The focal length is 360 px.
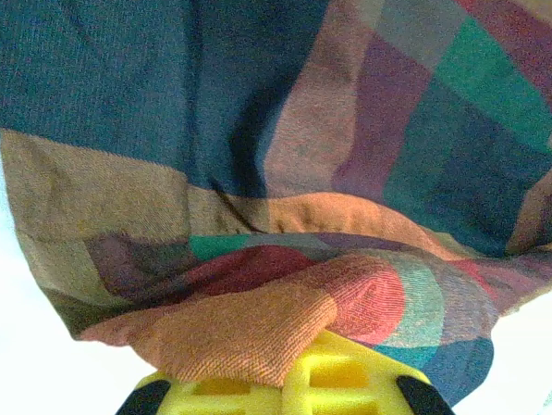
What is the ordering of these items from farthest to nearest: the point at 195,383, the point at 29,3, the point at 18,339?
the point at 18,339
the point at 29,3
the point at 195,383

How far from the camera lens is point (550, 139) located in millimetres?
293

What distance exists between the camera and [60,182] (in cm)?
13.0

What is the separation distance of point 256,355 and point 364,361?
0.02 m

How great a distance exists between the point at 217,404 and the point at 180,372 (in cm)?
1.1

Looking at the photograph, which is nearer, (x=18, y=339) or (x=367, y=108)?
(x=18, y=339)

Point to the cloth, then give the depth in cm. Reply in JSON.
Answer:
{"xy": [259, 168], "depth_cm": 17.6}

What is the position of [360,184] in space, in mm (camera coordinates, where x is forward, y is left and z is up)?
(218, -50, 14)

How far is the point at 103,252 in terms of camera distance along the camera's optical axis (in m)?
0.14

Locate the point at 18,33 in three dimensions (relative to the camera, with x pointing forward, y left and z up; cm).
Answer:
(11.3, 8.1, 5.4)

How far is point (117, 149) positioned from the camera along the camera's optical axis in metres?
0.14

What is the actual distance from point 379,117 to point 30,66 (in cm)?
16.7

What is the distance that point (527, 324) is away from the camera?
0.44 meters

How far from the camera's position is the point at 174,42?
13.9cm

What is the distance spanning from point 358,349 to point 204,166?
115 millimetres

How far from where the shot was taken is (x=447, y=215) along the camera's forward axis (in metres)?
0.27

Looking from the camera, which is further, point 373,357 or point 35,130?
point 35,130

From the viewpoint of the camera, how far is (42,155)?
4.97 inches
